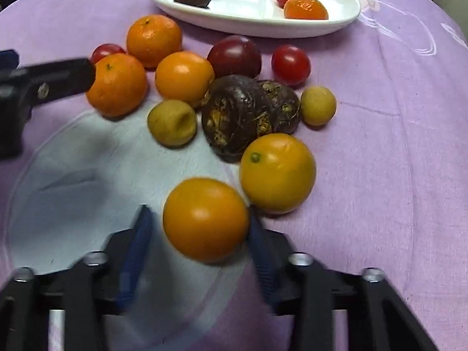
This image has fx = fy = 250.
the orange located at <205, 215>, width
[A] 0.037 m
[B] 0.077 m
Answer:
A
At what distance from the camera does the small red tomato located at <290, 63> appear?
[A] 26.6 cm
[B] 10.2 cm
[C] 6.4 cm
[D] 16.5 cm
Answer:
D
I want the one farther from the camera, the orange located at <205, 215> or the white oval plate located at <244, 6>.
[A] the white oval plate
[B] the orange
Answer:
A
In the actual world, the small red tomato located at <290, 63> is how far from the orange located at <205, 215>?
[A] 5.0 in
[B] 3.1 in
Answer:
A
